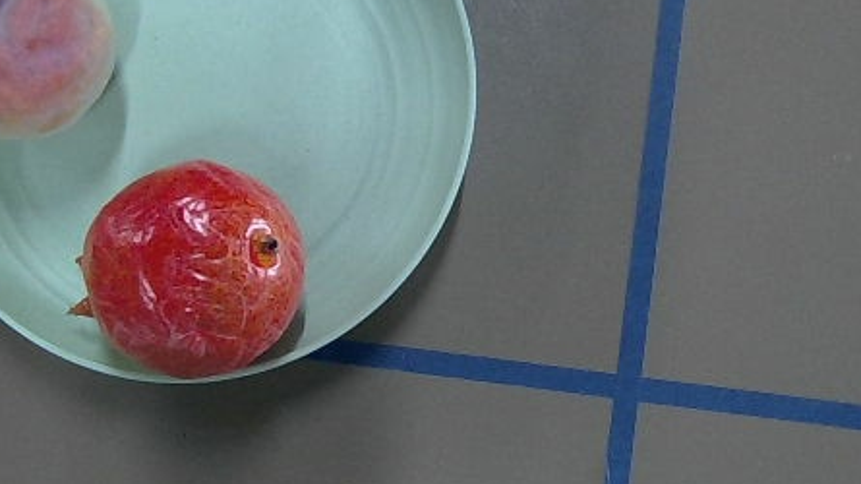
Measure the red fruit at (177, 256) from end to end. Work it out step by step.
Actual span ≈ 7.7 cm
Opposite edges: (103, 207), (284, 329)
Apparent span = √((284 - 103)² + (329 - 207)²) = 218 px
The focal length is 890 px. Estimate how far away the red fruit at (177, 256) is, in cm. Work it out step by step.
Depth = focal length · actual span / apparent span = 890 · 7.7 / 218 = 31.4 cm
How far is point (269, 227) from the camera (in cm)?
31.6
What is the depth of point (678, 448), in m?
0.369
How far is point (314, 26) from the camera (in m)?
0.381
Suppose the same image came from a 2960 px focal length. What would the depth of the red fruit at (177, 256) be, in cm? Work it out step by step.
Depth = focal length · actual span / apparent span = 2960 · 7.7 / 218 = 104.6 cm
